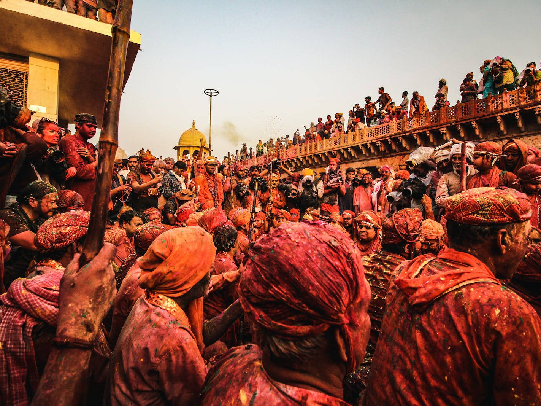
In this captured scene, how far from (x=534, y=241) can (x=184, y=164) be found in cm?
850

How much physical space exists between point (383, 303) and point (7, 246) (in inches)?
125

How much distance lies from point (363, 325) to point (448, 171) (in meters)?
6.83

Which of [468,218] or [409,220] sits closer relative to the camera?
[468,218]

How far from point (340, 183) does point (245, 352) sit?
919 cm

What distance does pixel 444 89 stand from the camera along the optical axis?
18.4 m

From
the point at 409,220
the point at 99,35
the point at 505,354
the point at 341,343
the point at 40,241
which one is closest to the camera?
the point at 341,343

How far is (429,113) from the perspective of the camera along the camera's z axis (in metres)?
19.3

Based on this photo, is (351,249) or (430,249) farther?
(430,249)

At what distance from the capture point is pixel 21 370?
1.66 metres

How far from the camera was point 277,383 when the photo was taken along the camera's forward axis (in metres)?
1.13

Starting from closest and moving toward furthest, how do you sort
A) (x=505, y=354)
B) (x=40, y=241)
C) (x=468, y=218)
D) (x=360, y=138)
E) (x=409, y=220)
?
(x=505, y=354) → (x=468, y=218) → (x=40, y=241) → (x=409, y=220) → (x=360, y=138)

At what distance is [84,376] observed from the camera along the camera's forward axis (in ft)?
4.70

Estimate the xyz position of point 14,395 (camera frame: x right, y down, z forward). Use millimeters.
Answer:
(-1281, 964, 1628)

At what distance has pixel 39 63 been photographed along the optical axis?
875cm

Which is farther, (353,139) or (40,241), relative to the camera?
(353,139)

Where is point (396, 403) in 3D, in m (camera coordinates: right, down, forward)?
(0.58, 0.92, 1.50)

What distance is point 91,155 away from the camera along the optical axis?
5776 millimetres

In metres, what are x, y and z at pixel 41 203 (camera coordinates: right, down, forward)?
(-2.48, 0.00, 3.53)

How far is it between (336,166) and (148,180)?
692cm

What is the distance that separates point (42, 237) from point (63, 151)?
382 centimetres

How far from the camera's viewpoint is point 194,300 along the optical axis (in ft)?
6.42

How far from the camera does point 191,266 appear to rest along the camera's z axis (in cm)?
183
